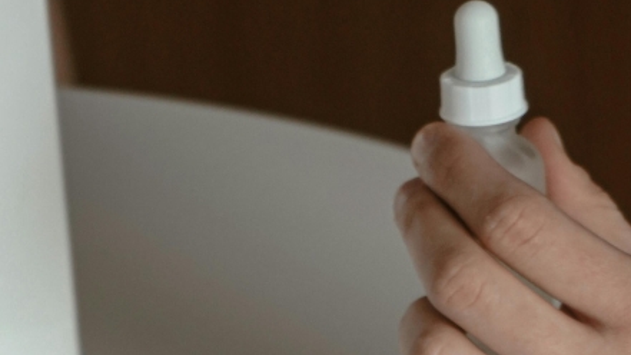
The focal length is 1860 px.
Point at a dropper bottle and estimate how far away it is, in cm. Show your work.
Position in the image: (490, 100)
Opposite edges: (461, 6), (555, 307)
Apparent size = √((555 - 461)² + (307 - 6)²) = 315 px
Physical size ≈ 9.3 cm
Distance = focal length · physical size / apparent size = 1860 · 9.3 / 315 = 54.9 cm
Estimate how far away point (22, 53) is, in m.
0.611
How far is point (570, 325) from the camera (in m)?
0.532
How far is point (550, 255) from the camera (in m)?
0.530
